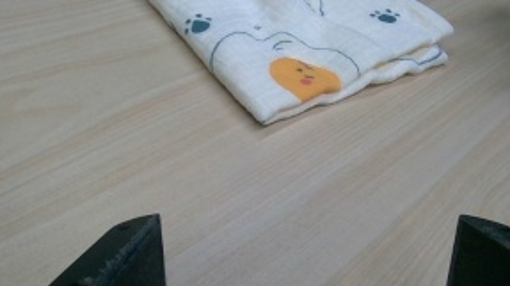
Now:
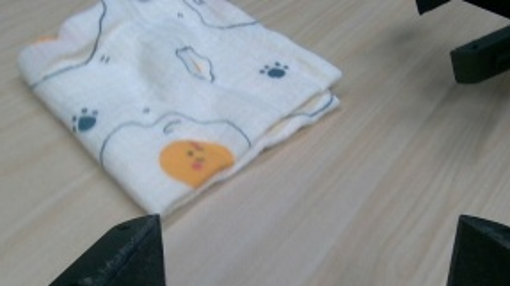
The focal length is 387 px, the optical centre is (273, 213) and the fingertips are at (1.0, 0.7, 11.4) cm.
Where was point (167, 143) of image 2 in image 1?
[278, 57]
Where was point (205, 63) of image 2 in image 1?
[315, 1]
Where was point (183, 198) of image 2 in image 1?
[290, 108]
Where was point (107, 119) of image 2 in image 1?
[221, 26]
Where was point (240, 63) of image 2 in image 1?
[351, 5]
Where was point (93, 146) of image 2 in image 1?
[205, 47]
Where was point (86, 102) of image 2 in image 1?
[200, 9]
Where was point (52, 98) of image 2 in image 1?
[166, 2]
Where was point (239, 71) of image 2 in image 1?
[348, 12]
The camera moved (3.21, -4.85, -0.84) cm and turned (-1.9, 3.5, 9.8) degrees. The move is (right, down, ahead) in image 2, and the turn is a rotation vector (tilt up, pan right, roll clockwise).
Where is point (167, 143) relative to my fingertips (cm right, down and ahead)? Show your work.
Match in image 1: (278, 57)
Lens distortion: small
With the camera's turn undone = (278, 57) rotated by (1.9, -3.5, -9.8) degrees = (226, 45)
Shift in y = 45 - 143 = -98 px
Pixels from centre = 45 - 213 = -168 px
Depth = (focal length × move down - pixels from centre × move ahead) / shift = (387 × (-4.85) - (-168) × (-0.84)) / (-98) = (-1876.95 - 141.12) / (-98) = -2018.07 / (-98) = 20.6 cm
Right of the camera = (x - centre x) × depth / focal length = (167 - 273) × 20.6 / 387 = -5.6 cm
Down from the camera = (y - centre y) × depth / focal length = (143 - 213) × 20.6 / 387 = -3.7 cm
From the fingertips = (right, down, depth) - fingertips = (-5.6, -3.7, 20.6) - (1.0, 0.7, 11.4) = (-6.6, -4.4, 9.2) cm
Between the fingers? no
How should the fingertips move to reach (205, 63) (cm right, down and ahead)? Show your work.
Match in image 1: (315, 1)
Lens distortion: small
With the camera's turn undone = (315, 1) rotated by (1.9, -3.5, -9.8) degrees = (254, -18)
Shift in y = -18 - 63 = -81 px
Pixels from centre = -18 - 213 = -231 px
Depth = (focal length × move down - pixels from centre × move ahead) / shift = (387 × (-4.85) - (-231) × (-0.84)) / (-81) = (-1876.95 - 194.04) / (-81) = -2070.99 / (-81) = 25.6 cm
Right of the camera = (x - centre x) × depth / focal length = (205 - 273) × 25.6 / 387 = -4.5 cm
Down from the camera = (y - centre y) × depth / focal length = (63 - 213) × 25.6 / 387 = -9.9 cm
From the fingertips = (right, down, depth) - fingertips = (-4.5, -9.9, 25.6) - (1.0, 0.7, 11.4) = (-5.5, -10.6, 14.2) cm
Between the fingers? no
